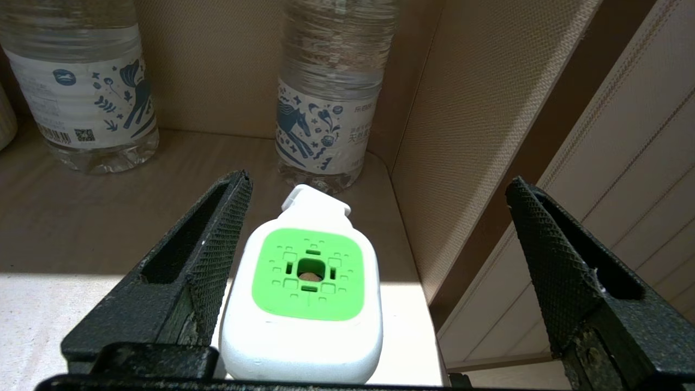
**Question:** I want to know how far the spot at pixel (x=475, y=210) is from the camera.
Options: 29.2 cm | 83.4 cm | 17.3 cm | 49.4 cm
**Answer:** 17.3 cm

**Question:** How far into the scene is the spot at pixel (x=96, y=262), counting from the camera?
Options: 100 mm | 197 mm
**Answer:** 197 mm

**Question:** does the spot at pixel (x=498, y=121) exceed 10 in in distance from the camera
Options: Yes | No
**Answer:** No

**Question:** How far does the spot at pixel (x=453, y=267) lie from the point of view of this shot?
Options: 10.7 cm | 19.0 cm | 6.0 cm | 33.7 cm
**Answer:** 19.0 cm

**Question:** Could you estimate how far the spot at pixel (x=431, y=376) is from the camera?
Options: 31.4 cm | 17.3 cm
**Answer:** 17.3 cm

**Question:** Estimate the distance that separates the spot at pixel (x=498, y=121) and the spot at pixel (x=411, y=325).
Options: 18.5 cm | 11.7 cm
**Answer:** 11.7 cm

